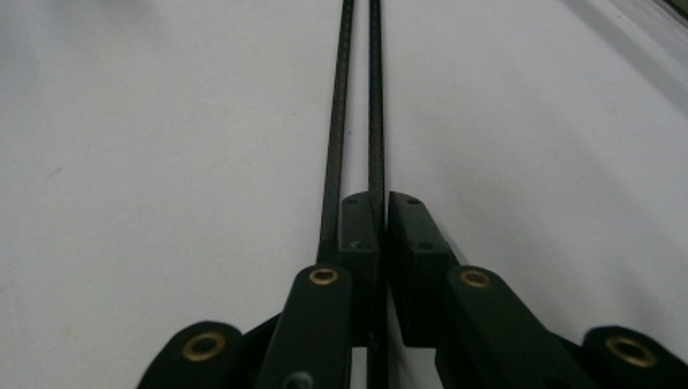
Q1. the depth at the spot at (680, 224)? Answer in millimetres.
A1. ~107mm

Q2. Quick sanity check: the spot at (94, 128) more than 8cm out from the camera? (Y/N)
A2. Y

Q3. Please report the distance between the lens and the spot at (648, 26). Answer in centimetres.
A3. ~13.5cm

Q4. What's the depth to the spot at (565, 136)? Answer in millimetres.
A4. ~121mm

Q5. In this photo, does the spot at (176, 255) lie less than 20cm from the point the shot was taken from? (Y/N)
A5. Y

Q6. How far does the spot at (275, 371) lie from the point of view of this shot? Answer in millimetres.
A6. ~46mm

